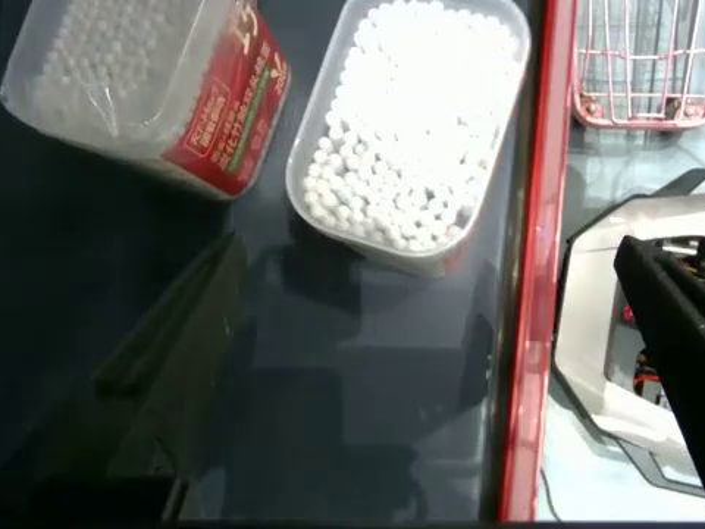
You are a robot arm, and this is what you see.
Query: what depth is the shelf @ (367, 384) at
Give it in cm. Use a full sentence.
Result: The distance between the lens and the shelf @ (367, 384) is 21.9 cm.
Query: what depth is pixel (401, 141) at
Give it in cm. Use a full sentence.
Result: The distance between the lens and pixel (401, 141) is 14.2 cm.
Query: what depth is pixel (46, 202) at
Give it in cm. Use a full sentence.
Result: The distance between the lens and pixel (46, 202) is 26.6 cm.
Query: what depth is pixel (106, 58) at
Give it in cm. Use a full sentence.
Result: The distance between the lens and pixel (106, 58) is 16.4 cm.
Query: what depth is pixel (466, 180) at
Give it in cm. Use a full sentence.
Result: The distance between the lens and pixel (466, 180) is 14.2 cm.
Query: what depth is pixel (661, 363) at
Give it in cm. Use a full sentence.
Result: The distance between the lens and pixel (661, 363) is 9.9 cm.
